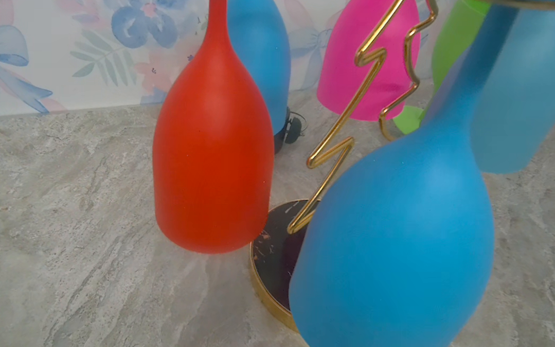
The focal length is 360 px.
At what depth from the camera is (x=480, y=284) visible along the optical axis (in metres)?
0.160

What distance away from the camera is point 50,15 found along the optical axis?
18.98 inches

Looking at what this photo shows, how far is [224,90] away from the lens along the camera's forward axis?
0.614ft

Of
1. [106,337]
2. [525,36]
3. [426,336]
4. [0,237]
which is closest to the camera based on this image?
[426,336]

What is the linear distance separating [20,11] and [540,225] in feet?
2.442

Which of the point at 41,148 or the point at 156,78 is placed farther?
the point at 156,78

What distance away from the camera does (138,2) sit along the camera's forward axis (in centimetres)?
51.6

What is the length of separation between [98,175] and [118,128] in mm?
104

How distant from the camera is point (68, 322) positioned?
31.1cm

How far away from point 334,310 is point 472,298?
54 mm

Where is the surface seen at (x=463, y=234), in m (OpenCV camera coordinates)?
(0.066, 0.021, 0.147)

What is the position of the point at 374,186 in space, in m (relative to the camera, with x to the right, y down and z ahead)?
(0.037, 0.005, 0.153)

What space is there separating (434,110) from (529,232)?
0.421 metres

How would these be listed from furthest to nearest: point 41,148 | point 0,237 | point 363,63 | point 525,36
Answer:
point 41,148
point 0,237
point 525,36
point 363,63

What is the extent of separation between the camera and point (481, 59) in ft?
0.414

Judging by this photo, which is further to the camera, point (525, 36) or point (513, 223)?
point (513, 223)

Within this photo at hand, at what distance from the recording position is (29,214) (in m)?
0.390

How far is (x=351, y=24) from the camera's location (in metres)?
0.323

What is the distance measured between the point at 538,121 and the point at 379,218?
0.707 feet

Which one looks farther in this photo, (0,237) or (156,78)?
(156,78)

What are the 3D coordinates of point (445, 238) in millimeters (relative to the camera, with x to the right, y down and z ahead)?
(59, 22, 145)

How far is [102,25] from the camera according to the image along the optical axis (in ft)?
1.697

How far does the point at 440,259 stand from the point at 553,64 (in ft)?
0.681
